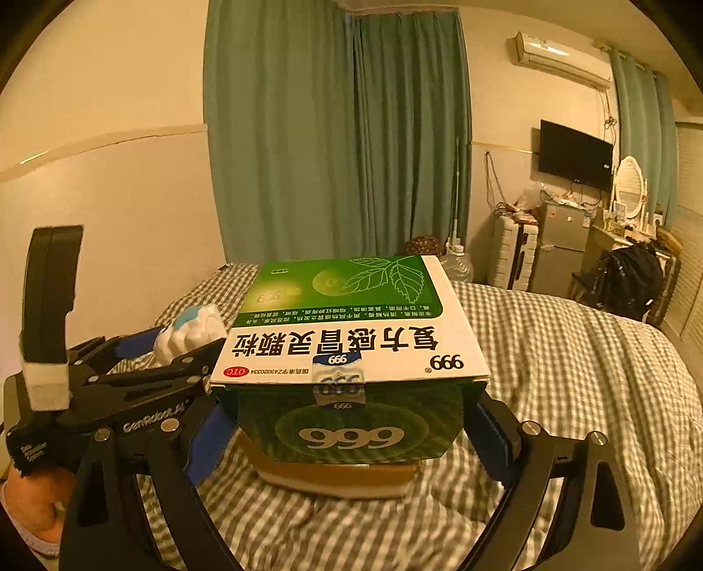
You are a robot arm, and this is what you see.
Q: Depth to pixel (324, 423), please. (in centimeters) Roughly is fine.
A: ~9 centimeters
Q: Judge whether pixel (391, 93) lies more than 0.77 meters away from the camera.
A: yes
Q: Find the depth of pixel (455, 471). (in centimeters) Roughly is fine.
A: ~28 centimeters
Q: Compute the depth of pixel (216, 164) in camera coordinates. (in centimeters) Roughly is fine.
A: ~76 centimeters
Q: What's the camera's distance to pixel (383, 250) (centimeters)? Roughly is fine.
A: ~247 centimeters
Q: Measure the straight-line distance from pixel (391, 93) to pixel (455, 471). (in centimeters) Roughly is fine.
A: ~245 centimeters
